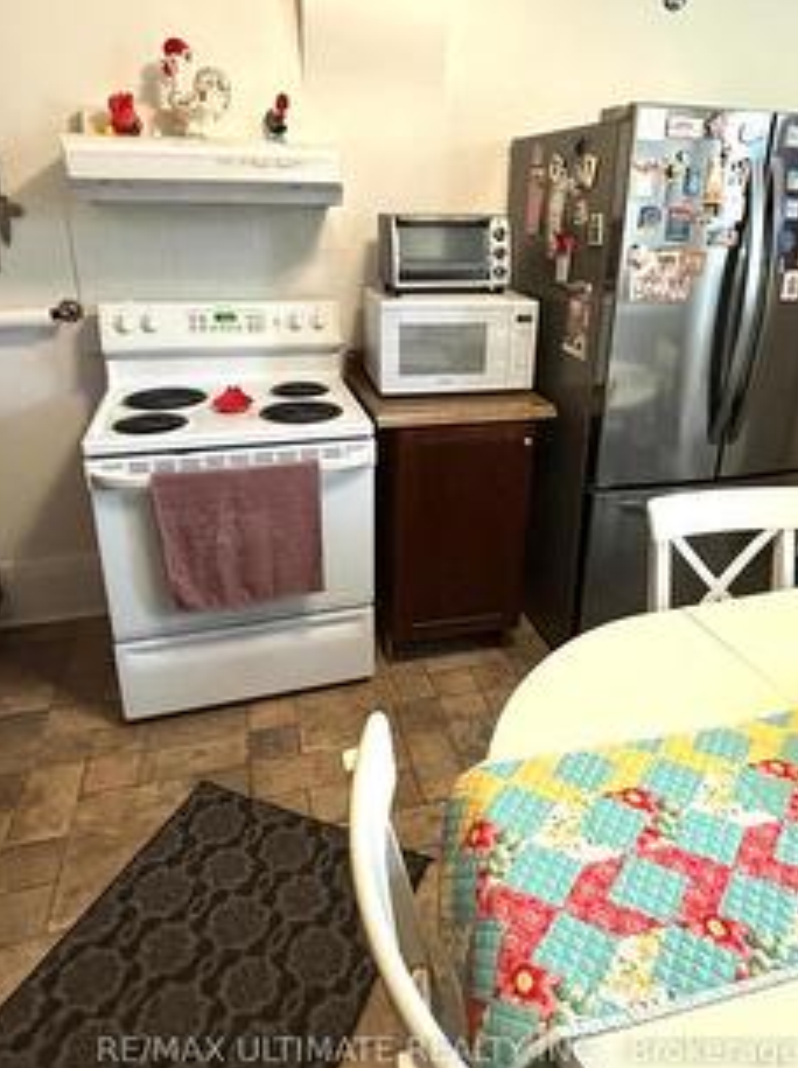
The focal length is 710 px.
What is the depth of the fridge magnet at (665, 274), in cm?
207.2
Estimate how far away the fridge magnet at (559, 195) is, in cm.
229.5
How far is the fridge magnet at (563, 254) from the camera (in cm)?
229.7
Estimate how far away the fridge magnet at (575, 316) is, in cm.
223.6
